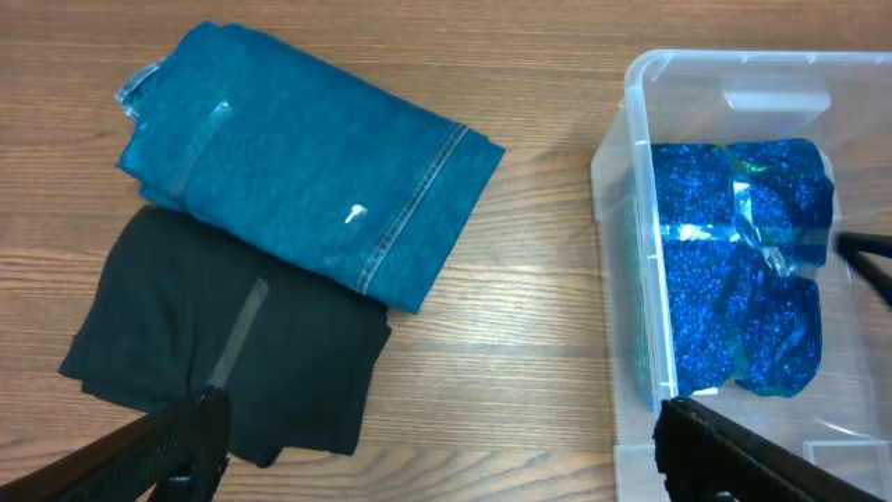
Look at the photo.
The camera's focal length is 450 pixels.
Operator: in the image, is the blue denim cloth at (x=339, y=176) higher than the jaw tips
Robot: Yes.
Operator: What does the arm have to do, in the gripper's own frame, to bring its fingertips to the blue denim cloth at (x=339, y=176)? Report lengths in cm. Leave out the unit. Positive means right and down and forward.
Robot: [-9.2, 3.9, 30.3]
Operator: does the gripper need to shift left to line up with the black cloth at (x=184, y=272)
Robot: Yes.
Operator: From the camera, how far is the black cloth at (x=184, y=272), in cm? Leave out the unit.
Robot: 37.4
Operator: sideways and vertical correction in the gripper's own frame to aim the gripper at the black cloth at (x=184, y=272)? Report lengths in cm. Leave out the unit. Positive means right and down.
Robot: [-21.8, 10.8]
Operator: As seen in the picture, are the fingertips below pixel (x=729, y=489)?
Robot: No.
